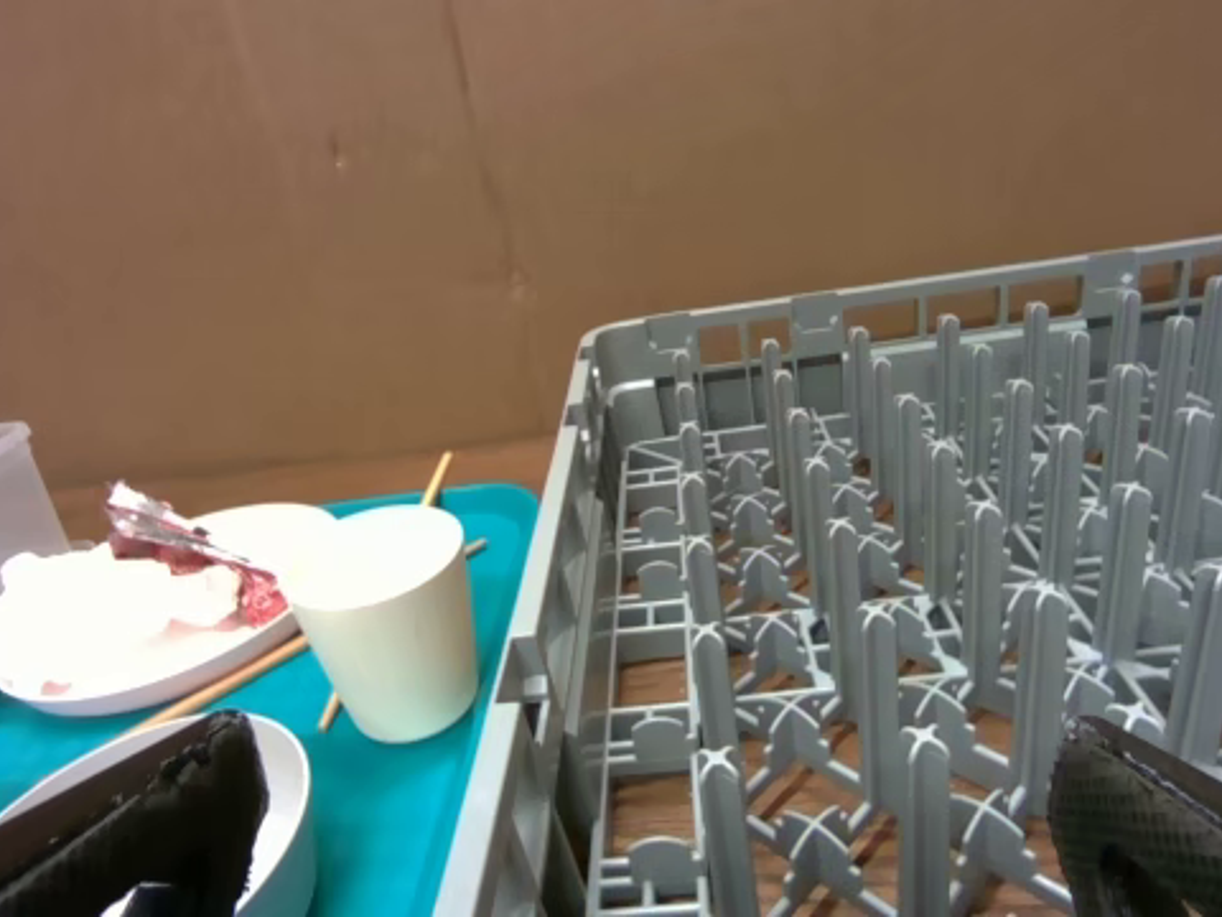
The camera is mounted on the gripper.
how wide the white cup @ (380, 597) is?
0.063 metres
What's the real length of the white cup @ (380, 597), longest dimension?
0.101 metres
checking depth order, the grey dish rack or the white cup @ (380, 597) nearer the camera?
the white cup
